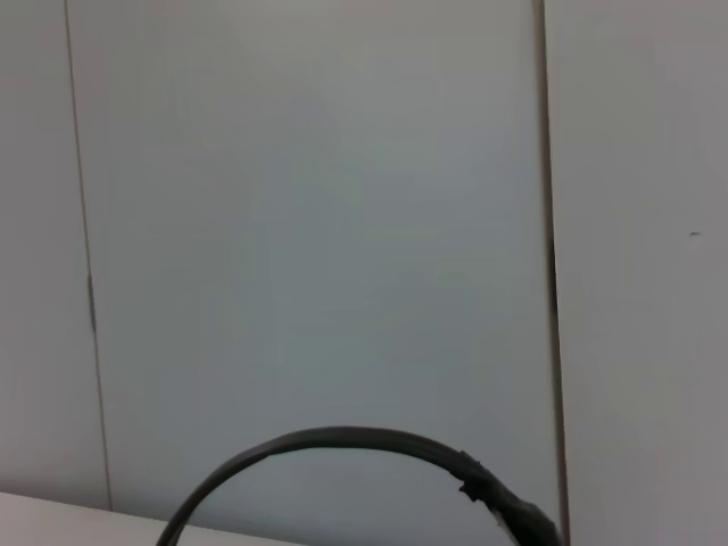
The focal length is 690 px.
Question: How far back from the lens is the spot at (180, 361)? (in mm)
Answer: 545 mm

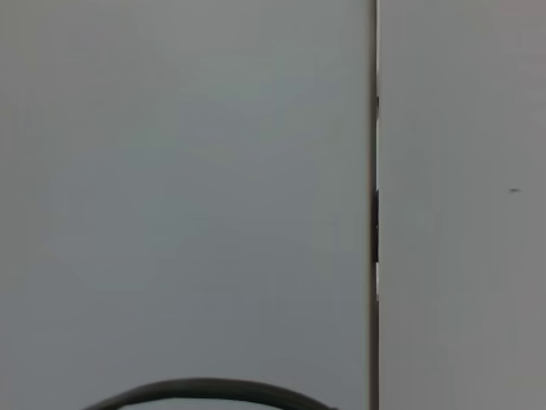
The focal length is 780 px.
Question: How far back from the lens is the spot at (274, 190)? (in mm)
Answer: 452 mm

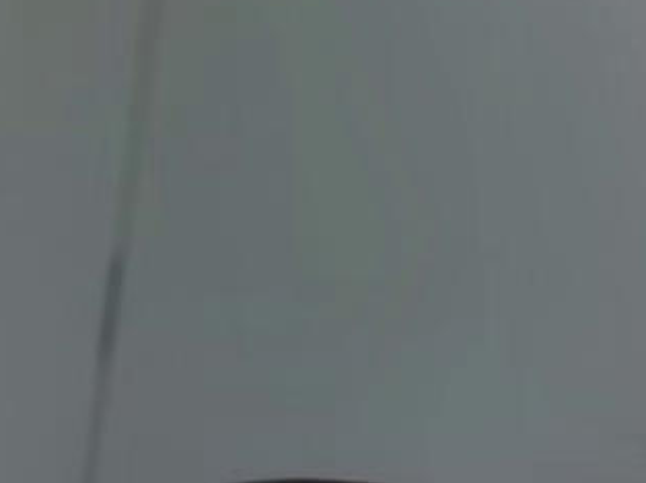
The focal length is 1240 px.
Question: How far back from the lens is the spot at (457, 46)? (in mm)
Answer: 434 mm

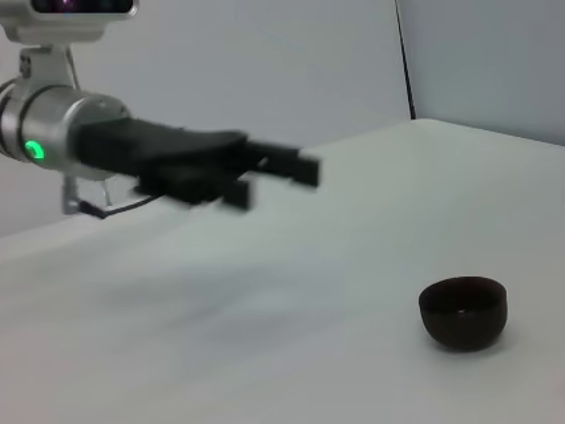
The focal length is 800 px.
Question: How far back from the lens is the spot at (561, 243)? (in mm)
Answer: 581 mm

